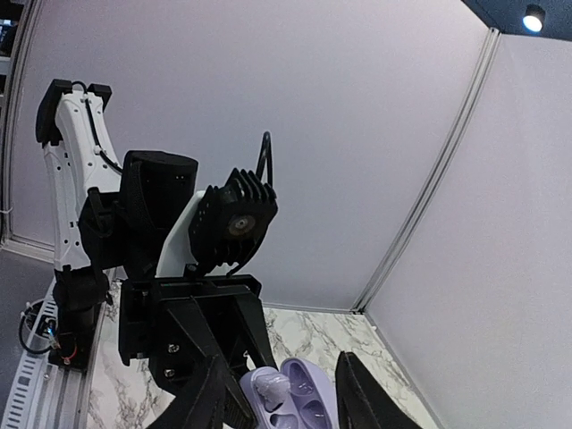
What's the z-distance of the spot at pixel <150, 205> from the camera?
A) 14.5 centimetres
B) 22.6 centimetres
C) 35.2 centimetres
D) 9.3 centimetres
B

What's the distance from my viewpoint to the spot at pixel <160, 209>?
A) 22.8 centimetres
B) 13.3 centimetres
A

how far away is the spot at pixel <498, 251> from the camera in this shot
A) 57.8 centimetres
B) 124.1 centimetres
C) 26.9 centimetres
A

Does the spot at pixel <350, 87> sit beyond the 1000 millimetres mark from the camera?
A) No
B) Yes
A

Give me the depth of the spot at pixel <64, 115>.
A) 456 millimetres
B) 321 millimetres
B

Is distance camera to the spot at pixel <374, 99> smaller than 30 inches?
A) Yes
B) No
A

